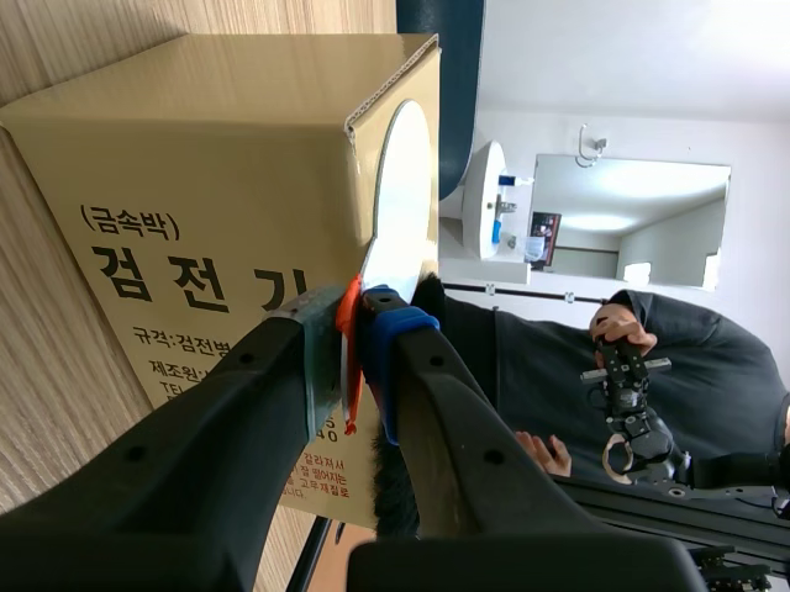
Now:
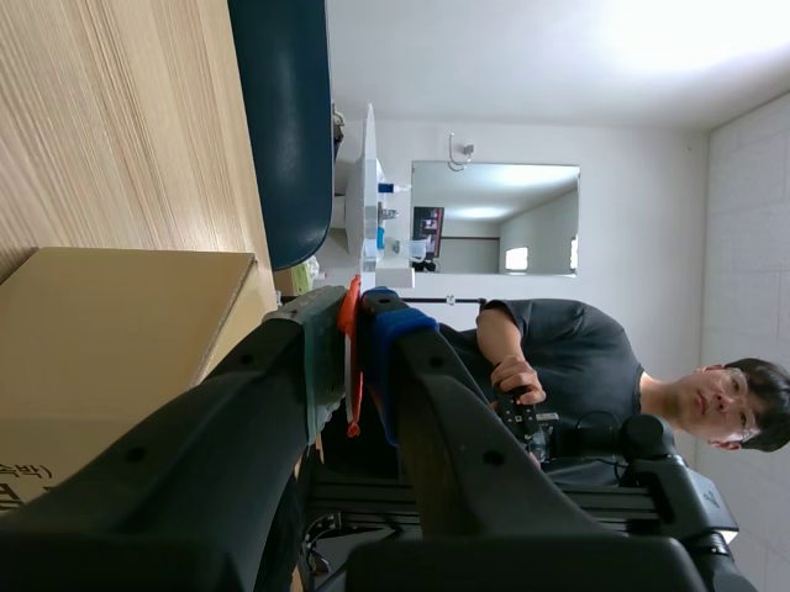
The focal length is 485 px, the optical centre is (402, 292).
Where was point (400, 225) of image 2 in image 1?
[518, 220]
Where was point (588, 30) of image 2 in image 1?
[767, 0]
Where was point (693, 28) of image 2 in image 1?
out of view
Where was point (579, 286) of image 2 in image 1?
[716, 301]
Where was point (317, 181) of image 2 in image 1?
[461, 112]
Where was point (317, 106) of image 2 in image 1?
[471, 24]
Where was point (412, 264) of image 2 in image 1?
[528, 261]
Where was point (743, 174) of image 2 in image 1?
out of view
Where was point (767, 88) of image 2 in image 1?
out of view
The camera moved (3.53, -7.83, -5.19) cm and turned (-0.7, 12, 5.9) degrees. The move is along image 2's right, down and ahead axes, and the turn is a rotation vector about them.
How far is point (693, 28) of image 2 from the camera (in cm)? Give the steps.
In image 1: out of view, so can't triangulate
Depth by eye ≈ 165.2 cm
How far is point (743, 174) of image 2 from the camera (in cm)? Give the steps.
In image 1: out of view, so can't triangulate
Depth by eye ≈ 228.9 cm
